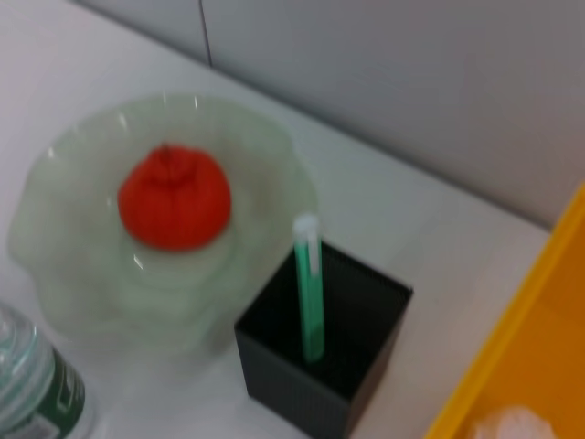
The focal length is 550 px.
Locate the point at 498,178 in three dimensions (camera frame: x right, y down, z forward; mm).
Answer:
(167, -35, 465)

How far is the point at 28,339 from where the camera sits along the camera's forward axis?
281 mm

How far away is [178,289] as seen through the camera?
0.41 metres

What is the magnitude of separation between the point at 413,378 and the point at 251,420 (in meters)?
0.11

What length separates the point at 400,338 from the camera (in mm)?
396

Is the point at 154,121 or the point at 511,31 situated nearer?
the point at 511,31

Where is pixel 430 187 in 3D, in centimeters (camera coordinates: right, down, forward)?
(11.3, -2.9, 47.1)

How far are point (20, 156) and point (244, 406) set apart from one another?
0.30 metres

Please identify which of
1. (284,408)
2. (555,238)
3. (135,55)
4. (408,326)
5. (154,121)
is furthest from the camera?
(135,55)

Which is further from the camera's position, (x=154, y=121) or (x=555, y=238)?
(x=154, y=121)

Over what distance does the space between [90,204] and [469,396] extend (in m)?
0.32

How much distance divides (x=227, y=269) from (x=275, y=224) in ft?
0.17

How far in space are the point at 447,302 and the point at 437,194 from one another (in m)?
0.10

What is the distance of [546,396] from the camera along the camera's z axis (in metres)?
0.37

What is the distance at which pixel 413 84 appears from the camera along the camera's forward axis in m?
0.45

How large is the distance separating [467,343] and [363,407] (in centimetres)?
9.6

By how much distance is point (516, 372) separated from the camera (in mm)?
380

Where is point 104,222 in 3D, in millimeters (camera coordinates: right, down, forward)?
(-153, 2, 440)

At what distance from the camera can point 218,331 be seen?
0.40 metres

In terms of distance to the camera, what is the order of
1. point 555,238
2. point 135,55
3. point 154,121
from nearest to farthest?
point 555,238
point 154,121
point 135,55

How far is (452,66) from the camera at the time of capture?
1.355 feet

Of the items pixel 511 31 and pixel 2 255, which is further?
pixel 2 255

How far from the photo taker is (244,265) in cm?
42.6
